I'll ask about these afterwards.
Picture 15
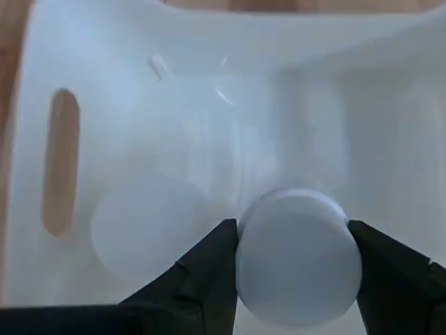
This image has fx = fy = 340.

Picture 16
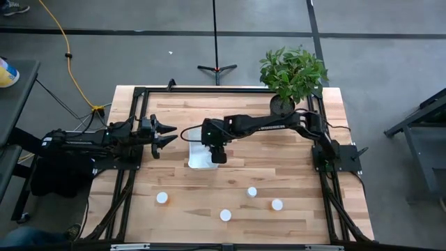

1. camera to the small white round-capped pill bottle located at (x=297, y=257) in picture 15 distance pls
about 94 mm
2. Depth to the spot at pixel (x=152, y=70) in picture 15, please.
about 193 mm
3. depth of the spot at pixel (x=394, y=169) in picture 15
about 184 mm
